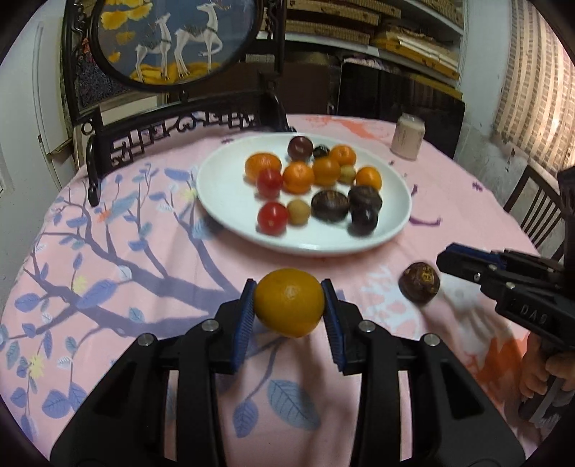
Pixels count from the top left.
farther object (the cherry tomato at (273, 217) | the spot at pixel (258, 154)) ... The spot at pixel (258, 154).
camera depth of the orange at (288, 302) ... 9.9 cm.
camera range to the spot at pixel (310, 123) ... 50.0 cm.
